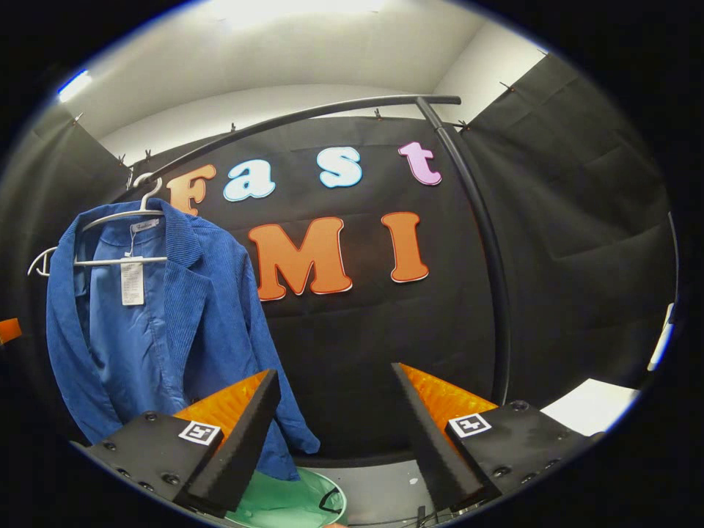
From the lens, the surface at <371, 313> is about 882 mm away.
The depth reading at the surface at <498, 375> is 185 mm.
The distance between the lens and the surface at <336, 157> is 996 mm.
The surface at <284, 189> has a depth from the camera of 937 mm.
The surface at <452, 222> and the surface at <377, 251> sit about 406 mm from each other.
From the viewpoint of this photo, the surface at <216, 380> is 306 mm away.
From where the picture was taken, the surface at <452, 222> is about 999 mm away.
